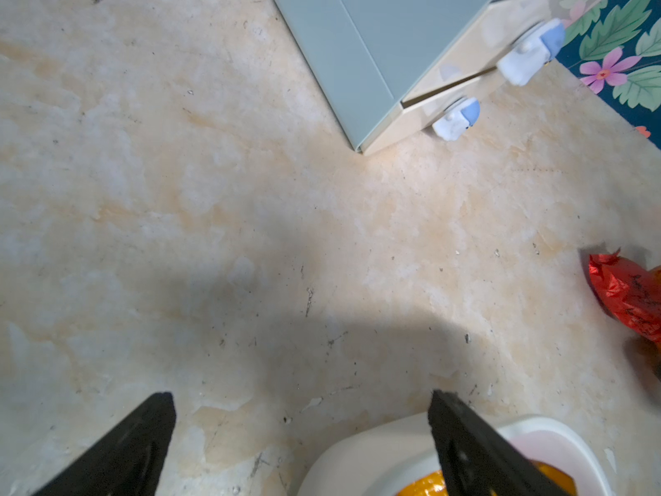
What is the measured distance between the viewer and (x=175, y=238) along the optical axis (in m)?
0.146

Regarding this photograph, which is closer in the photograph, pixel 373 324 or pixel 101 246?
pixel 101 246

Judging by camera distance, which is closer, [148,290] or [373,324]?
[148,290]

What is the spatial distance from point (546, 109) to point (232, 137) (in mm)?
353

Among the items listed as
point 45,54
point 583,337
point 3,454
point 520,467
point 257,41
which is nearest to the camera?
point 520,467

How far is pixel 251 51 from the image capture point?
0.624 ft

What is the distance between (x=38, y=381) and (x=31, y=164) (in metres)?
0.097

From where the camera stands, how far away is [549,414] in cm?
23.0

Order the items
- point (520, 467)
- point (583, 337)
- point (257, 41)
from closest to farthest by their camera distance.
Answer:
point (520, 467) → point (257, 41) → point (583, 337)

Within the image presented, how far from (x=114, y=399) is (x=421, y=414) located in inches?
6.72

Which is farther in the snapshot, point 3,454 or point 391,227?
point 391,227

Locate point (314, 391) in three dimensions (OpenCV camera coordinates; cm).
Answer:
(-1.0, 7.7, 15.9)

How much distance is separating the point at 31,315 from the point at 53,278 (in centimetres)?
1.7

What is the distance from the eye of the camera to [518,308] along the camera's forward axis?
9.50 inches

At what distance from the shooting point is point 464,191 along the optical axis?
24.6cm

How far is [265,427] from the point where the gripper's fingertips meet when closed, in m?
0.069

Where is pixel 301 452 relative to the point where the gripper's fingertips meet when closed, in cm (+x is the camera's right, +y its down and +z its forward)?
(-0.9, 5.3, 5.4)

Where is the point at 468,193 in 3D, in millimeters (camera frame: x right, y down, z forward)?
(117, -44, 247)

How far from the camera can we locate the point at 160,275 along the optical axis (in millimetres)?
139

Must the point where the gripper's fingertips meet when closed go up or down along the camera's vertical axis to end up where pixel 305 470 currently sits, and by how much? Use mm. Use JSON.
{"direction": "down", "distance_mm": 61}

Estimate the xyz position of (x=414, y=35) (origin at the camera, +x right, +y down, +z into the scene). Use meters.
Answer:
(0.039, -0.093, 0.133)

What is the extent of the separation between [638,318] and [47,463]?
42.2 cm

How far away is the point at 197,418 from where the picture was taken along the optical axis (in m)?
0.133

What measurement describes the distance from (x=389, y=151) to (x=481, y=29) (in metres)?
0.100

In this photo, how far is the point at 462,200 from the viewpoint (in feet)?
0.796

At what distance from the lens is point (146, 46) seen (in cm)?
16.1

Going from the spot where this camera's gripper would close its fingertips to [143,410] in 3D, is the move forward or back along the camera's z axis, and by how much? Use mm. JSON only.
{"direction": "back", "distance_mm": 18}
